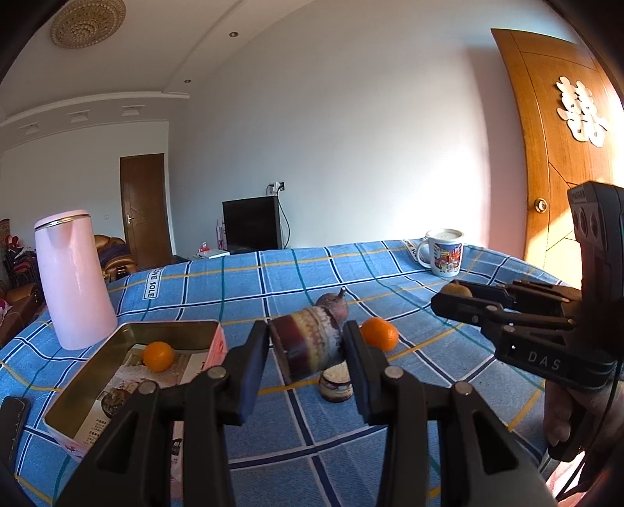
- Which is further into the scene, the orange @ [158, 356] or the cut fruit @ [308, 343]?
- The orange.
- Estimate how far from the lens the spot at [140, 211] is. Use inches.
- 136.4 in.
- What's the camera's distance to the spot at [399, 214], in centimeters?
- 127.5 cm.
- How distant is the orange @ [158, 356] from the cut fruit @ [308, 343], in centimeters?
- 21.4 cm.
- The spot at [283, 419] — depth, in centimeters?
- 17.5 cm.
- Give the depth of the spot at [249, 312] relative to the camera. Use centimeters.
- 38.3 cm.
